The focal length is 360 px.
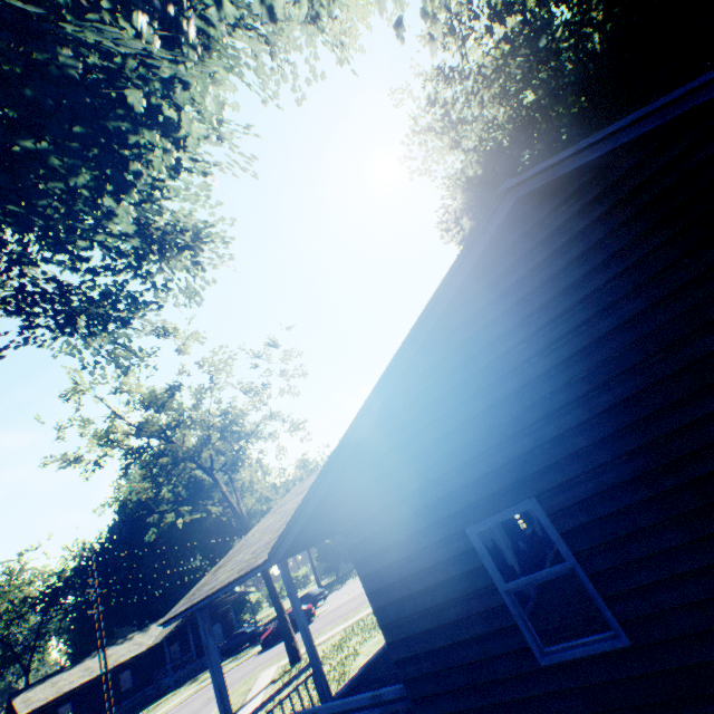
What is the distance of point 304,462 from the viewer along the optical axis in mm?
75188

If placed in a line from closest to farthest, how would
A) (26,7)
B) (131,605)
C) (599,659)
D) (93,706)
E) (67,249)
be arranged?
(599,659)
(26,7)
(67,249)
(93,706)
(131,605)

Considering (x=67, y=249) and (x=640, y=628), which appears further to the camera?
(x=67, y=249)

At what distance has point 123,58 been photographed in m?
9.93

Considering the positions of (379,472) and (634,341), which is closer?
(634,341)

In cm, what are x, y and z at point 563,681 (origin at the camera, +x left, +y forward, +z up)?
(-233, 402, -365)

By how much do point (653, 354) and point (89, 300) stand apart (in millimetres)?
22005

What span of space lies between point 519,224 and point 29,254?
16.9m

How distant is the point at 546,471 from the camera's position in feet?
14.1

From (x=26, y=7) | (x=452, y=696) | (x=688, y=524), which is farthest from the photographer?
(x=26, y=7)

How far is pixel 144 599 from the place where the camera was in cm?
5134

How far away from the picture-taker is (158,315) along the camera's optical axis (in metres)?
20.7

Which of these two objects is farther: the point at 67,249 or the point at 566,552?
the point at 67,249

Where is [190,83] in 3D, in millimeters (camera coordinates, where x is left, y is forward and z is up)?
(6212, 13297, 10201)

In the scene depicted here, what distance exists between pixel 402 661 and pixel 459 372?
4.26 m

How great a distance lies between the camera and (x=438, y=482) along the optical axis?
5.07 meters

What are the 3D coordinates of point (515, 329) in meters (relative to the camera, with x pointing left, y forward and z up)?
(-2.07, 4.64, 0.36)

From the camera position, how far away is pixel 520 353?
4.59 m

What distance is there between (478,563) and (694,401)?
3092mm

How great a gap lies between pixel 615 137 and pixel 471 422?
3572 mm

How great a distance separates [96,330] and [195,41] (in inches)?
581

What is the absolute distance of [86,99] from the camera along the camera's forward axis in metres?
9.49

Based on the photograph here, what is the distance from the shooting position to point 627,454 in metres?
3.86
